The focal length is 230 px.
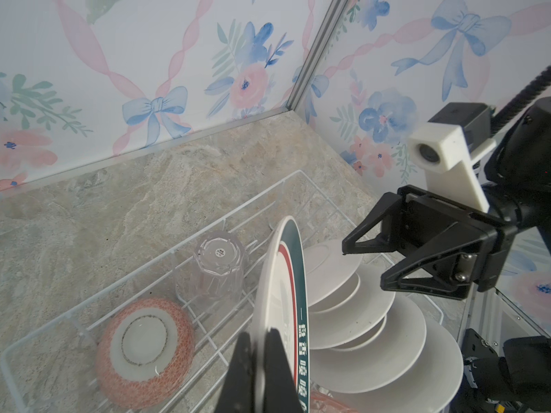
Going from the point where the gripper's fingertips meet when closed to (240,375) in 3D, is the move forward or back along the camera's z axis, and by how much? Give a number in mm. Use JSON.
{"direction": "back", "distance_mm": 24}

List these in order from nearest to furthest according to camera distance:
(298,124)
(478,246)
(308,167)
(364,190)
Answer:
(478,246) < (308,167) < (364,190) < (298,124)

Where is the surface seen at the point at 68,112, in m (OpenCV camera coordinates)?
(-0.335, -0.142, 0.344)

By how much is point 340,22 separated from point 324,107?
0.21 meters

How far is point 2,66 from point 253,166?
0.43m

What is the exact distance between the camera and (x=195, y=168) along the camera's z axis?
1.652ft

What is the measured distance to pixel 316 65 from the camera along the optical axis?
75.9 centimetres

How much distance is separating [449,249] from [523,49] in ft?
1.84

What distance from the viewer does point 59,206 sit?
13.60 inches

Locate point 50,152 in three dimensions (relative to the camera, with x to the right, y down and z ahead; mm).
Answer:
(-383, -85, 358)

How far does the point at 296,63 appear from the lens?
28.69 inches

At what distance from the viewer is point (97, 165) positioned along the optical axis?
16.28 inches

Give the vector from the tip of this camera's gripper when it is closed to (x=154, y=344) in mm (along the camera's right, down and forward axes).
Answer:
(-124, 89, 148)

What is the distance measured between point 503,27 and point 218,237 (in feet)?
2.22

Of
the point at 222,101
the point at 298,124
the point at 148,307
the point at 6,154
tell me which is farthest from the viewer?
the point at 298,124

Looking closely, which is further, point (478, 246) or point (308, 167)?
point (308, 167)

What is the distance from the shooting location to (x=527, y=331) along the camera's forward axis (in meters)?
0.65

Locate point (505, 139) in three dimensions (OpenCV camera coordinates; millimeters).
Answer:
(216, -59, 244)

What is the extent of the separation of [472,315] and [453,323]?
3.38 inches

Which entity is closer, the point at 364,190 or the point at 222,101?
the point at 222,101

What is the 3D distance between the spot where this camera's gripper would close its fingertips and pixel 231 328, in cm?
30.1

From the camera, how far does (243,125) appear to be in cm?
65.7

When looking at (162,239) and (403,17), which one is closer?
(162,239)

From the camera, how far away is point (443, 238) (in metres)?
0.21

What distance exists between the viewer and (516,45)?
1.691 feet

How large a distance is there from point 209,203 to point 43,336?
0.30 metres

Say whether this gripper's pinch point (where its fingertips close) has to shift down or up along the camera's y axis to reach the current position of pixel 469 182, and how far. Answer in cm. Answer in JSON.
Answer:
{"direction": "up", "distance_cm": 7.1}
